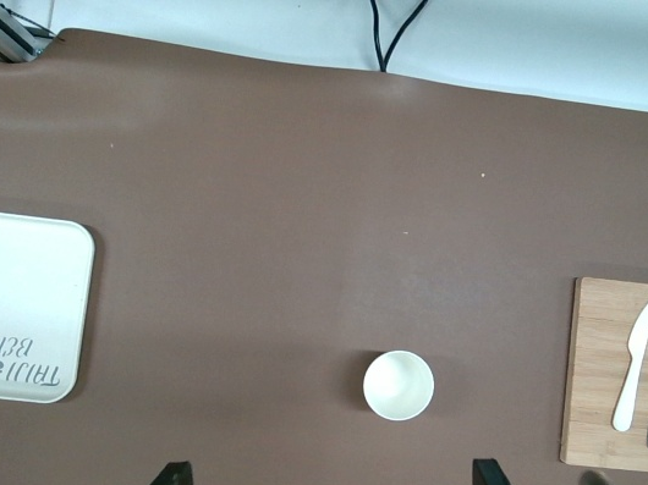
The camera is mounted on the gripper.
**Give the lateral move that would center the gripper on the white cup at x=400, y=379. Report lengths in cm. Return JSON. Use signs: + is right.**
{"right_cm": 6.1}

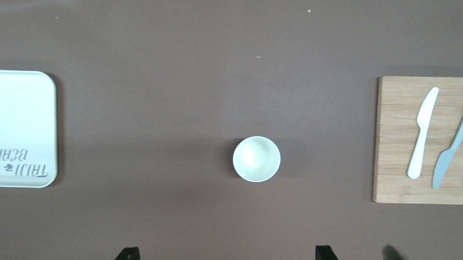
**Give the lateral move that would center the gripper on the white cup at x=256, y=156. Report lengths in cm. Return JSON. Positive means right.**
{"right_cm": 3.2}

